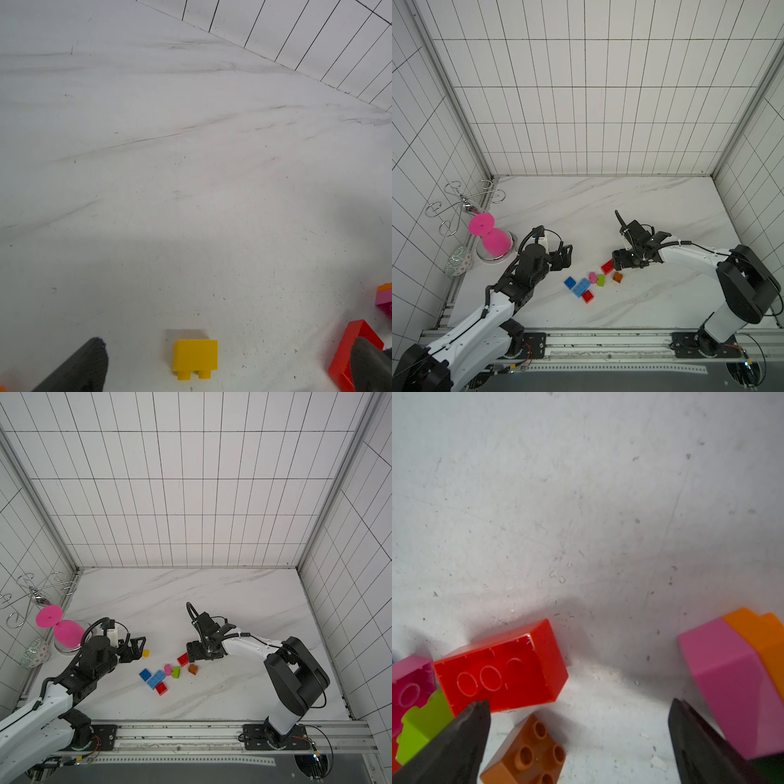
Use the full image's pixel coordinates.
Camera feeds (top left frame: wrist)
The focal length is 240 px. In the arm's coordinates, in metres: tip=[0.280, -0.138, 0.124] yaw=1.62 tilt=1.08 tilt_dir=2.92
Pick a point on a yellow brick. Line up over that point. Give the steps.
Yellow brick: pixel (195, 357)
Going straight down, the gripper lands at: (162, 359)
Error right in the picture ~ 0.021 m
Error up in the picture ~ 0.002 m
Picture right, in the arm's axes = (cos(yaw), sin(yaw)) = (cos(1.62), sin(1.62)) = (-0.049, 0.999)
Picture up, in the arm's axes = (-sin(yaw), cos(yaw)) = (-0.999, -0.049)
Move = error right * picture right + error up * picture up = 0.021 * (-0.049, 0.999) + 0.002 * (-0.999, -0.049) = (-0.003, 0.021) m
Goal = tip + move = (0.280, -0.138) + (-0.003, 0.021) = (0.277, -0.117) m
Distance to move = sqrt((-0.003)**2 + 0.021**2) = 0.021 m
Lined up before the move (within 0.02 m)? 0.021 >= 0.02, so no
